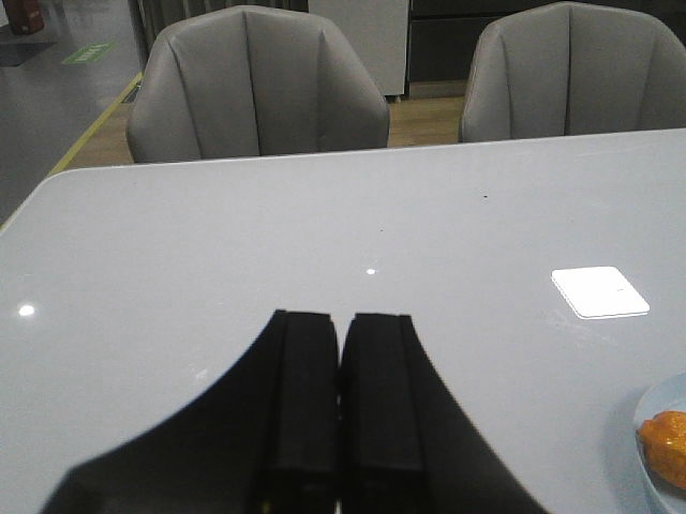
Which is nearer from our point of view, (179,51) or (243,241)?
(243,241)

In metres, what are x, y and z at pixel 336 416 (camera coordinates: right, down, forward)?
(-0.001, 0.029, 0.083)

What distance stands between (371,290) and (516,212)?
24.3 cm

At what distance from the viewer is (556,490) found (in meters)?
0.352

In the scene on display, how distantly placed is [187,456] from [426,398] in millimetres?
39

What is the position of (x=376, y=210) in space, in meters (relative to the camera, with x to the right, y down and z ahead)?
(0.042, -0.030, 0.678)

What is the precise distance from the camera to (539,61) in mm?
1008

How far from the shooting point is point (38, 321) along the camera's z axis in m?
0.514

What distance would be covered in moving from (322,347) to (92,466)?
46mm

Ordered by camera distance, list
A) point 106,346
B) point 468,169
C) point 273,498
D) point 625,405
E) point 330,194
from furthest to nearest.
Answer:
point 468,169 > point 330,194 > point 106,346 > point 625,405 > point 273,498

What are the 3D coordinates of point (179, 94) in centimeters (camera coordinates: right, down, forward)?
(-31.1, -26.2, 100.0)

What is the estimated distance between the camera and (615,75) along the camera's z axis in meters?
1.003

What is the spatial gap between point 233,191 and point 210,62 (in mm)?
411

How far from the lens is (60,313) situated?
1.718 feet

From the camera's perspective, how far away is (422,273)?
56.0cm

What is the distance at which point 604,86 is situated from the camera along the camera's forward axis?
1.013m

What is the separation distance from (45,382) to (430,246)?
0.399 metres

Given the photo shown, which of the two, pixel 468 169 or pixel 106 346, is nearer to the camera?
pixel 106 346

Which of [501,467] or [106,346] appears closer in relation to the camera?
[501,467]

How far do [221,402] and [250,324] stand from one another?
429 mm

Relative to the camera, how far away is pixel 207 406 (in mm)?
80

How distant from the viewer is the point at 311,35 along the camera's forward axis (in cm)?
104.4

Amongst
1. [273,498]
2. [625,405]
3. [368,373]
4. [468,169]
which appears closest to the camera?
[273,498]
